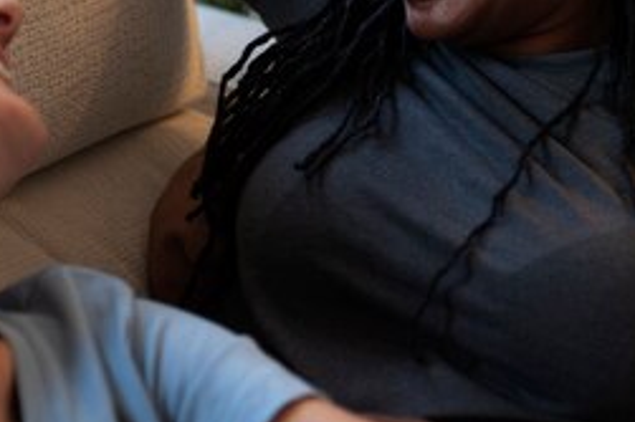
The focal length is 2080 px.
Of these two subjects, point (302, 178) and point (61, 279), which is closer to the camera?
point (61, 279)

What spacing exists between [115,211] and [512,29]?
0.34 m

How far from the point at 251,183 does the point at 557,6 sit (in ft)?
0.86

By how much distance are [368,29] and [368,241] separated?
0.19 meters

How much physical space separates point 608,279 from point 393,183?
0.18 m

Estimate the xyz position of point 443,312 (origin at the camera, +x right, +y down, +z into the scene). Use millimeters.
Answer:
(88, 70, 1457)

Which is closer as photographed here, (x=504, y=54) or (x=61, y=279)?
(x=61, y=279)

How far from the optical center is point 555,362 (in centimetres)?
142

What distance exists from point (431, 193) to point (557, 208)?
94 millimetres

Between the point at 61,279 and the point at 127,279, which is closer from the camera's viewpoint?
the point at 61,279

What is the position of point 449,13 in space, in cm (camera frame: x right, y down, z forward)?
(10, -14, 150)

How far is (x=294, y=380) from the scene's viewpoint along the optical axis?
121 cm

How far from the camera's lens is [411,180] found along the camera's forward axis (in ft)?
4.89

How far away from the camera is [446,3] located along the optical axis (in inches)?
59.3

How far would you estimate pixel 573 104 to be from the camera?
1.50 meters

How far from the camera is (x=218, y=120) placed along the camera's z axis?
64.5 inches

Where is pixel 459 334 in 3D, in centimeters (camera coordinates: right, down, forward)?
(10, 9, 146)

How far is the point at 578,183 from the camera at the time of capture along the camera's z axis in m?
1.46

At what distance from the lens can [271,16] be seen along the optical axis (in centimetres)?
169

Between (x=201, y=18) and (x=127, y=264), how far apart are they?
1.49 ft

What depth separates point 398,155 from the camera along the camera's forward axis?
151 centimetres
